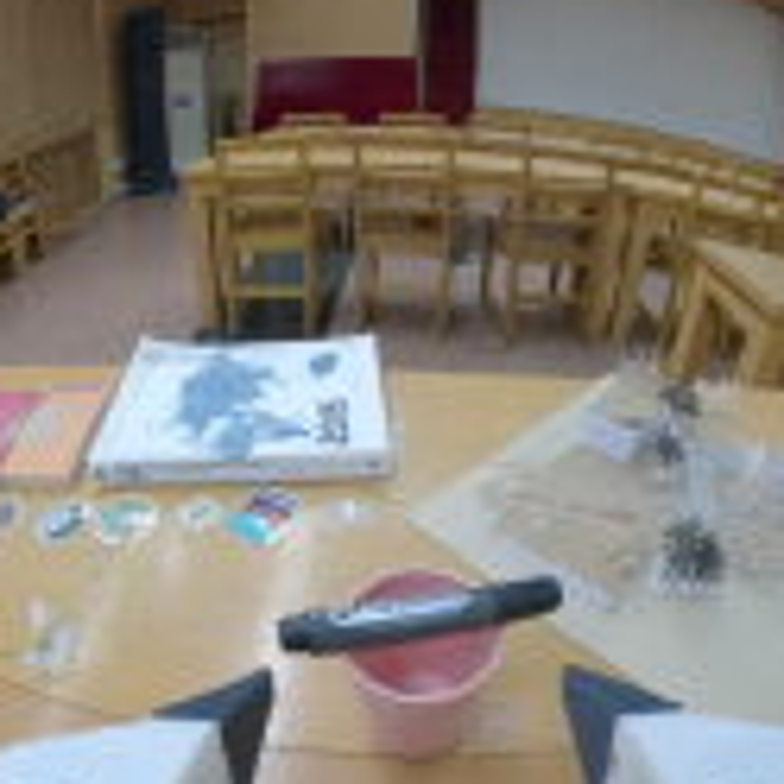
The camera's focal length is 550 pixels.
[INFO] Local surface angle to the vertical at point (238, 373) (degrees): 89
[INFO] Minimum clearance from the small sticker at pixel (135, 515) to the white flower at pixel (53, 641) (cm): 9
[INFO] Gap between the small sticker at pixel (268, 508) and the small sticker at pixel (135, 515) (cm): 7
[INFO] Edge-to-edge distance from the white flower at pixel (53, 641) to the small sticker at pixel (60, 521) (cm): 9
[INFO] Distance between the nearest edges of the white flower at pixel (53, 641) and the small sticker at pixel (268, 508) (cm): 16
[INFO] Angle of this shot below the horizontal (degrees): 34
